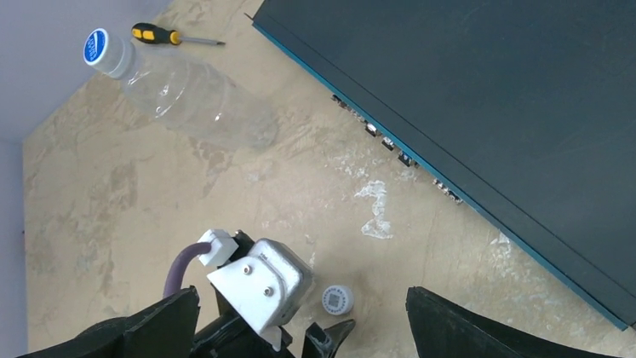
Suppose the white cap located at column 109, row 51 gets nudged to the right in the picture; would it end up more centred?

Yes.

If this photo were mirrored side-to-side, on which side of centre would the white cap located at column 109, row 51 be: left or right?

Right.

